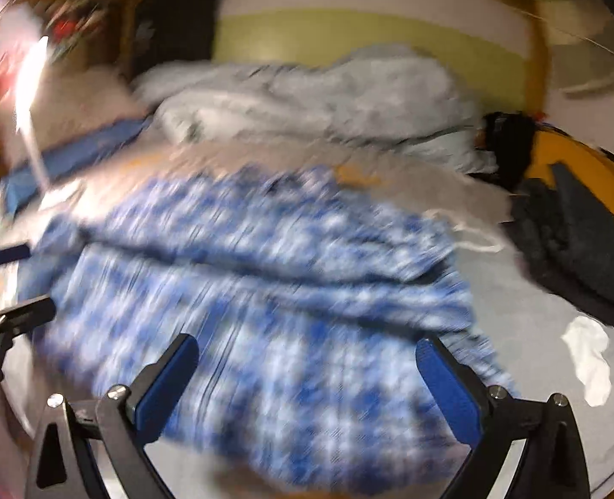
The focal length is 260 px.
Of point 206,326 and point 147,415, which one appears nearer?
point 147,415

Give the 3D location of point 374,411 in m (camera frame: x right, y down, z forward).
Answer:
(0.044, 0.105, 0.143)

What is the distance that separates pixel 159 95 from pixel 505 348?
1.180m

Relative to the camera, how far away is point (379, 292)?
22.0 cm

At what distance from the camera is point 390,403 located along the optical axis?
0.146 meters

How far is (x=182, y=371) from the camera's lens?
0.285ft

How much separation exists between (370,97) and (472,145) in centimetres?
32.8

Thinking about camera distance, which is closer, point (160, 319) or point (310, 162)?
point (160, 319)

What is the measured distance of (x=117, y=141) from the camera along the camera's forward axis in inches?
28.98

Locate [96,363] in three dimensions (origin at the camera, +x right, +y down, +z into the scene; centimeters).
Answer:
(-17.7, 9.3, 15.1)

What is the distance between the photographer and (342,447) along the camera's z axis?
0.409 feet

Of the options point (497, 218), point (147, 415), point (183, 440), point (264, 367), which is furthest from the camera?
point (497, 218)

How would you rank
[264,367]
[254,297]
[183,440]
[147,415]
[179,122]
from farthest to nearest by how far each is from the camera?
1. [179,122]
2. [254,297]
3. [264,367]
4. [183,440]
5. [147,415]

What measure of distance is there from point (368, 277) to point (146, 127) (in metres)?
1.086

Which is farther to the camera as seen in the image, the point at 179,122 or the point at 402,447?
the point at 179,122

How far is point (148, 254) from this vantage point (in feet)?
0.803

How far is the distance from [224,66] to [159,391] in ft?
3.405

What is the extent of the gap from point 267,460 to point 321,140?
749 mm

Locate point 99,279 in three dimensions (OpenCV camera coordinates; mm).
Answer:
(-226, 30, 218)

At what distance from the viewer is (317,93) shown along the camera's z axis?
0.711 metres

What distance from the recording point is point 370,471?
110mm

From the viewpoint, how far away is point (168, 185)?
0.360m

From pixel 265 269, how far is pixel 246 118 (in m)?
0.615
